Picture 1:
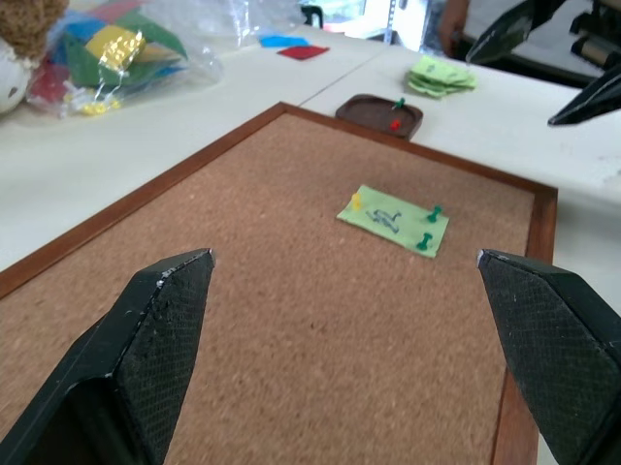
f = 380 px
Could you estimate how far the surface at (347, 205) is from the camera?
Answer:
Roughly 299 millimetres
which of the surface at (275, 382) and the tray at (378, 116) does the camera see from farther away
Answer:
The tray at (378, 116)
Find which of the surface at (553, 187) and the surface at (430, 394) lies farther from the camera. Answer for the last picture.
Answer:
The surface at (553, 187)
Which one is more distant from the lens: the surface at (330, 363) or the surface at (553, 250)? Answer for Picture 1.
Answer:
The surface at (553, 250)
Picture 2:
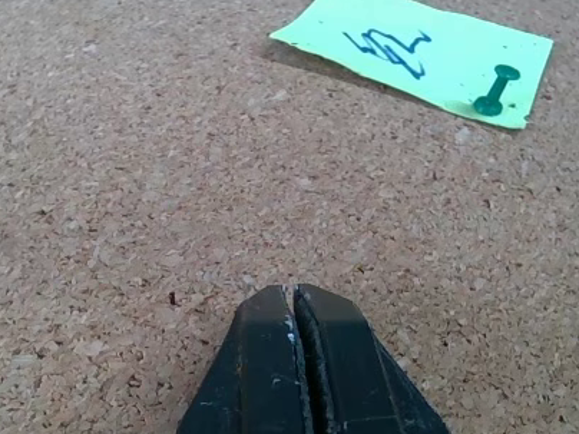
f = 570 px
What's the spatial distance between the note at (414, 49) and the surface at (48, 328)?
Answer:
Roughly 139 millimetres
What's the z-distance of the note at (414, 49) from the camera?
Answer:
Roughly 184 millimetres
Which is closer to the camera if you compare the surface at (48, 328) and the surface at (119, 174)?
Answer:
The surface at (48, 328)
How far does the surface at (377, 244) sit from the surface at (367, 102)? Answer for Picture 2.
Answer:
Roughly 54 millimetres
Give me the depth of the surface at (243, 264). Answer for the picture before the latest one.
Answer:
Roughly 246 millimetres
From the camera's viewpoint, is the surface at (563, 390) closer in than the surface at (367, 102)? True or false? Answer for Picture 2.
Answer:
True
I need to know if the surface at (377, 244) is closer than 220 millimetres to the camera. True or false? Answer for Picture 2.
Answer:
True
